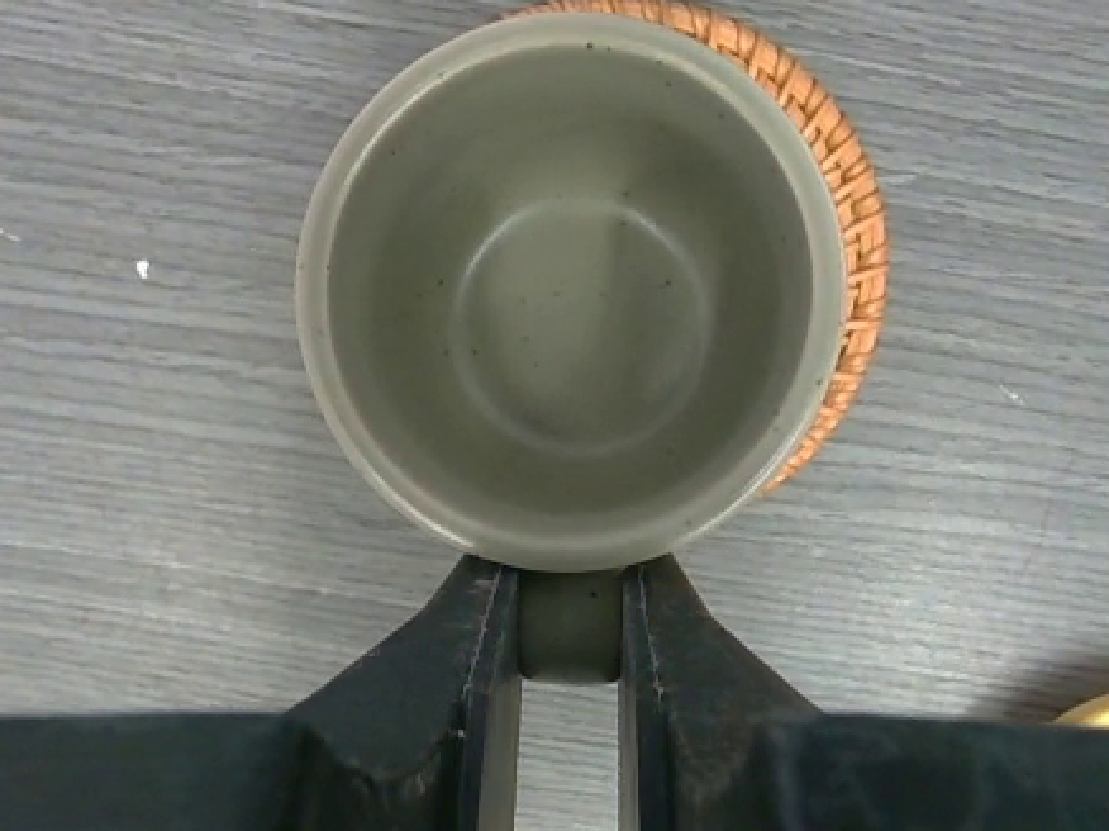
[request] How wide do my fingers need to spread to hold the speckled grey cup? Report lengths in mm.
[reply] Roughly 63 mm
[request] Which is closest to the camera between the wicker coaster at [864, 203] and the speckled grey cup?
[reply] The speckled grey cup
